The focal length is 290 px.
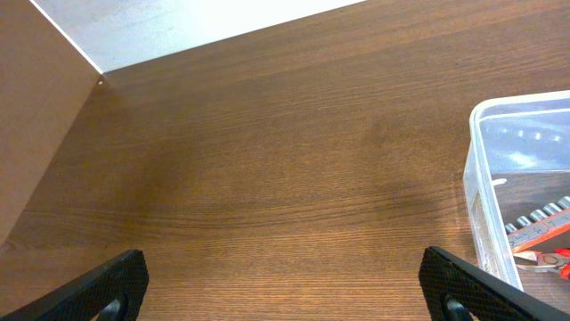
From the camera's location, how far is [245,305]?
0.295 m

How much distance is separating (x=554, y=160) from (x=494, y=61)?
0.161 m

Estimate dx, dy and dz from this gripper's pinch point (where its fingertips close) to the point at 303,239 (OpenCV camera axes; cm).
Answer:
(2.0, 5.1, 22.0)

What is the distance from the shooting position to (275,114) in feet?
1.421

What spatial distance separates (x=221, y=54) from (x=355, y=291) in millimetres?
490

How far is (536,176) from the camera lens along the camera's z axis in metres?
0.279

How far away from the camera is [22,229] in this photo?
465 millimetres

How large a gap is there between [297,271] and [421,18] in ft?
1.400

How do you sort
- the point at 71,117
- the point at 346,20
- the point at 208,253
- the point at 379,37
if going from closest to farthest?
1. the point at 208,253
2. the point at 379,37
3. the point at 346,20
4. the point at 71,117

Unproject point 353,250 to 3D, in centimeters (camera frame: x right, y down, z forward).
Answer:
(6.8, 9.0, 29.3)

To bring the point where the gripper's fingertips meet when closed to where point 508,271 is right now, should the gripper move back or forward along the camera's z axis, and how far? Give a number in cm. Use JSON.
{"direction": "forward", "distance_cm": 6.1}

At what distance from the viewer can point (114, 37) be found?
610mm

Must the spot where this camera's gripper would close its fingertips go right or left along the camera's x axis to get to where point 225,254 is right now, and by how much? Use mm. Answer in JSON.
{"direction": "left", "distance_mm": 68}

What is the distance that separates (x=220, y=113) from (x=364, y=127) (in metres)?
0.233

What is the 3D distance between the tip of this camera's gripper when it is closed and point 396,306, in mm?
212

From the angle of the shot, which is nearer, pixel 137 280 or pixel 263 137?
pixel 137 280

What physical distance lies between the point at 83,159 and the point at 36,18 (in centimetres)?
30.3

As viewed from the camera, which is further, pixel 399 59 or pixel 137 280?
pixel 399 59

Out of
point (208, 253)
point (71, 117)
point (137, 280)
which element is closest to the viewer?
point (137, 280)

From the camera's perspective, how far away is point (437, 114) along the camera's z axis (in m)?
0.350

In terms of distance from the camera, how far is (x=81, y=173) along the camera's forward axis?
1.638 feet

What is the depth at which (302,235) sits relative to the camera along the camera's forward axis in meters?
0.317

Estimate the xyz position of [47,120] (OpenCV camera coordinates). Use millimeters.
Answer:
(-462, -78, 555)

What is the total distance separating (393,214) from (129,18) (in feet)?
2.007

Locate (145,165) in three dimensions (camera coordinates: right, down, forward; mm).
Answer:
(-223, 7, 458)

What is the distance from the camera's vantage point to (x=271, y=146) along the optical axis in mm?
402
